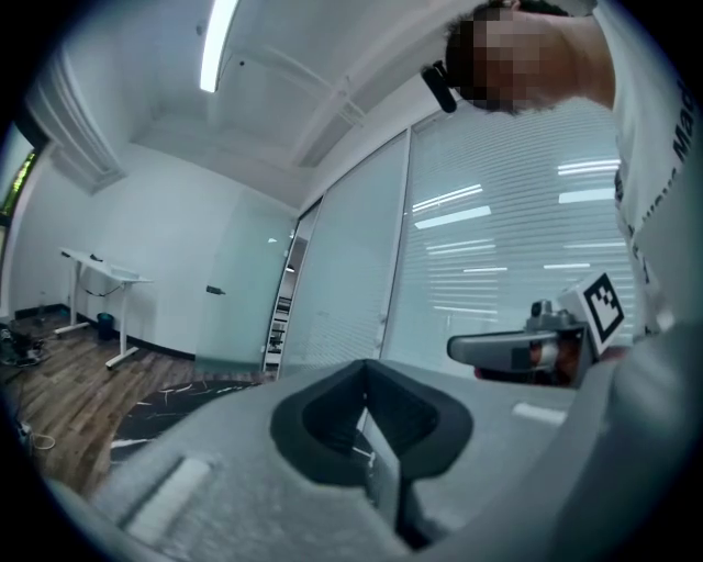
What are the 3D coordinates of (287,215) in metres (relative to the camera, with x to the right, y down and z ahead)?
(-1.044, -0.941, 2.248)

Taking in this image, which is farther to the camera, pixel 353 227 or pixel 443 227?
pixel 353 227

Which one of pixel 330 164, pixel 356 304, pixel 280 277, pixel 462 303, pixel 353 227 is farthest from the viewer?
pixel 280 277

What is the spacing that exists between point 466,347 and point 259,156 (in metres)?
3.25

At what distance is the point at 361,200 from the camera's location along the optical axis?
3.376 feet

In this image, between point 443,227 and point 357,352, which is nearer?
point 443,227

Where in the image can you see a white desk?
[97,263]

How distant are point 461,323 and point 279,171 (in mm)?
3102

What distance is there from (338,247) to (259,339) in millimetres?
1852

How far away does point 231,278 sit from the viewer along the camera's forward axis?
175.3cm

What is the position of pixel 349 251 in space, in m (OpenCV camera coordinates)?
(-0.048, -0.161, 0.962)

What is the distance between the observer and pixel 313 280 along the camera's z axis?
125.4cm

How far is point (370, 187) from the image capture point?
3.250 feet

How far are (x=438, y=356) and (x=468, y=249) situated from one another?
13.73 inches

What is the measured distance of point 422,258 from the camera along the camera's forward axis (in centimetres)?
59.5

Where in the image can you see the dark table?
(166, 402)

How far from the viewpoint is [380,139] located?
1.03 meters

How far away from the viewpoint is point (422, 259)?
0.59 metres

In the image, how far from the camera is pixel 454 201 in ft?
1.78
